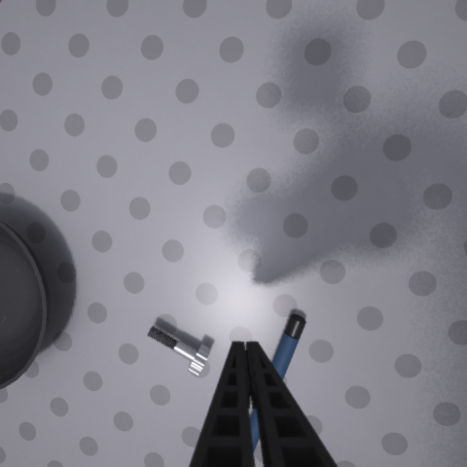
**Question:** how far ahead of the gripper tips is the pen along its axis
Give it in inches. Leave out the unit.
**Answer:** 1.7

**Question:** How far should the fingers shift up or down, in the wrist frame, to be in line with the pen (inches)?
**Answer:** down 1.3

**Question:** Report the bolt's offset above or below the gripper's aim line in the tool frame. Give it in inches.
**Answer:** down 1.2

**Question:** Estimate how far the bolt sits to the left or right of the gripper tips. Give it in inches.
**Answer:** left 1.5

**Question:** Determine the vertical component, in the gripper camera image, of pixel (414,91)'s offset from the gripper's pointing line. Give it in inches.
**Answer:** up 5.3

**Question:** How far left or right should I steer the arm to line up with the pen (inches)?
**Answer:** right 1.0

